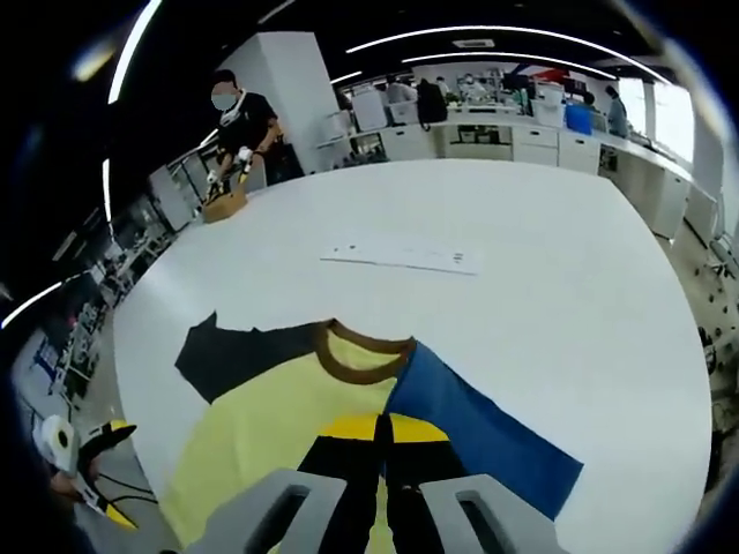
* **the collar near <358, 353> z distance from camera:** 28.6 cm.
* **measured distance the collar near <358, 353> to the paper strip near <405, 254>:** 19.4 cm.
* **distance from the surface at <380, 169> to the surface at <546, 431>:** 88.1 cm.
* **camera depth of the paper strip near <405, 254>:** 40.1 cm.
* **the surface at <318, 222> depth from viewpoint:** 58.8 cm.
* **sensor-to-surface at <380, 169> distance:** 79.8 cm.
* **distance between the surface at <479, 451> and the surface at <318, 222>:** 58.5 cm.
